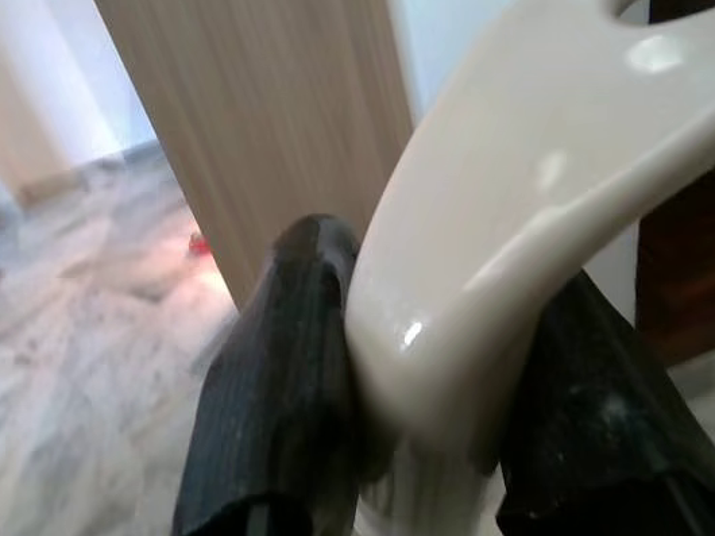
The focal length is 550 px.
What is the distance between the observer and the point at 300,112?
0.933 metres

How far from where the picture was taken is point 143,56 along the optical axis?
2.768 feet

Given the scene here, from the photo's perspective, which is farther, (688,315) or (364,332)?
(688,315)

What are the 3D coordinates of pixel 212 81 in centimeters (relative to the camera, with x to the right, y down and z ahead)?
(-23.9, -30.6, 87.8)

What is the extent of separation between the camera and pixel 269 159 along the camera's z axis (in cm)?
96.7

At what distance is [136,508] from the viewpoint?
101.3 cm

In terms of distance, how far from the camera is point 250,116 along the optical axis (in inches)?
36.19

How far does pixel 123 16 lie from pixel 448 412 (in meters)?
0.935

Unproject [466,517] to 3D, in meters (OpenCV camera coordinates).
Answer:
(0.015, 0.034, 0.076)

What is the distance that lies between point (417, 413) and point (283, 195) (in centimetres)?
97.5

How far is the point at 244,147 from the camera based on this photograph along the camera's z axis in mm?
945

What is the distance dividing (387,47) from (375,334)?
931mm

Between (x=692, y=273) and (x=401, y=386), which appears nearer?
(x=401, y=386)

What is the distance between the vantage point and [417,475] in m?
0.068

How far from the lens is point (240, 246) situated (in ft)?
3.454

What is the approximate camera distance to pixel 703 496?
0.066 metres

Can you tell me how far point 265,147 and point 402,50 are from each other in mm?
288

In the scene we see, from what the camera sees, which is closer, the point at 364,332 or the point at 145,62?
the point at 364,332

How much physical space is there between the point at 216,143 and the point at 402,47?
1.164 feet

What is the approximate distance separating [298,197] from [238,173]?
0.122m

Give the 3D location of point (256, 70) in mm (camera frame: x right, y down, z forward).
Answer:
(-166, -325, 883)
